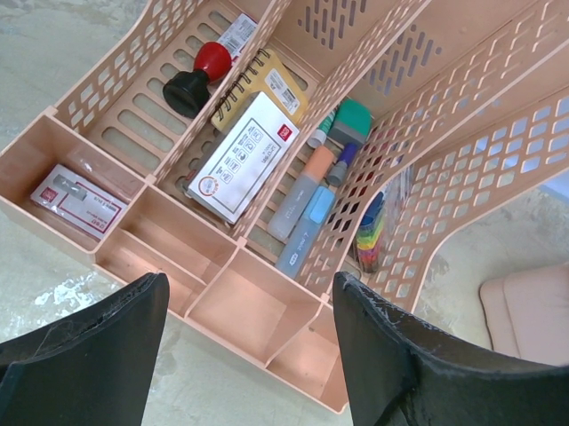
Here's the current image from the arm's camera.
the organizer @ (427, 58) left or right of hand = right
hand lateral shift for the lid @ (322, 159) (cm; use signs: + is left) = -7
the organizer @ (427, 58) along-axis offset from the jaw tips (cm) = 28
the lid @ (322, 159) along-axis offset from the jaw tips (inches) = 10
